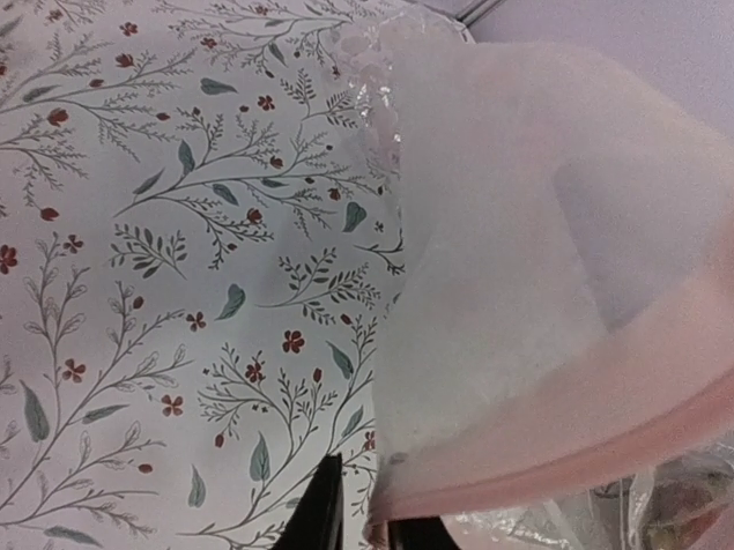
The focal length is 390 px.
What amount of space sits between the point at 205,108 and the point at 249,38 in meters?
0.106

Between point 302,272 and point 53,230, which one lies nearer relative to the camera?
point 53,230

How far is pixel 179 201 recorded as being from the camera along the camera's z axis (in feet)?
0.796

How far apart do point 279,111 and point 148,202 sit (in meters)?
0.143

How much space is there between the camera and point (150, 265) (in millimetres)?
221

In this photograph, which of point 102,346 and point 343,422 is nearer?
point 102,346

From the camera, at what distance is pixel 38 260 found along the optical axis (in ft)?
0.580

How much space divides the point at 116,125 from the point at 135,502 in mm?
245

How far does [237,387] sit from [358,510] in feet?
0.419

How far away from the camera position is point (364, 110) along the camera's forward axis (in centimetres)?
37.9

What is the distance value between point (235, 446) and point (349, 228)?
190 millimetres

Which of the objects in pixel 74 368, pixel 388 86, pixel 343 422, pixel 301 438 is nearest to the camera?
pixel 74 368

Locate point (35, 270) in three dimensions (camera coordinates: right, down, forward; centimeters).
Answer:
(-19.4, -0.2, 17.4)

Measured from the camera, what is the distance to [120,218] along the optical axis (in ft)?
0.705

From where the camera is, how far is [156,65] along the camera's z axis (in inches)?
9.98

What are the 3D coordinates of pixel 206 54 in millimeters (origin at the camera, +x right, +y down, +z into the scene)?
(-138, -189, 284)

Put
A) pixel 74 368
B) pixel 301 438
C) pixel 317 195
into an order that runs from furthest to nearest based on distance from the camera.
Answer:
pixel 317 195, pixel 301 438, pixel 74 368

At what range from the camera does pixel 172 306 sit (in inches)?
8.77

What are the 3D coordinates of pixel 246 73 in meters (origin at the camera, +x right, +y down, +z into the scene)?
(-0.105, -0.177, 0.304)

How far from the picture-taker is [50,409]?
0.161 m

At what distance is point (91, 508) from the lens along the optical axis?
0.157m

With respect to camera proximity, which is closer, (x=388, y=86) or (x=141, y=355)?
(x=141, y=355)

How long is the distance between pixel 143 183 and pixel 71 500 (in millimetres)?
204
